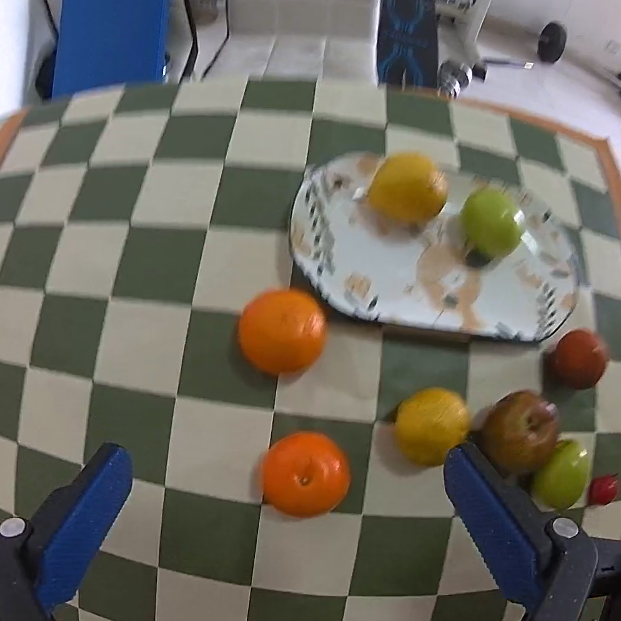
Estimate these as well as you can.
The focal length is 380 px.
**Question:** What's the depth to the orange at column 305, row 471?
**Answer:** Approx. 9.3 inches.

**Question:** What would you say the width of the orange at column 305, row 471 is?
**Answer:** Approx. 2.3 inches.

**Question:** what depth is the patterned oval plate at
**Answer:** Approx. 12.0 inches.

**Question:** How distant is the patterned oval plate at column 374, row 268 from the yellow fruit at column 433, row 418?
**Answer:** Approx. 5.1 inches.

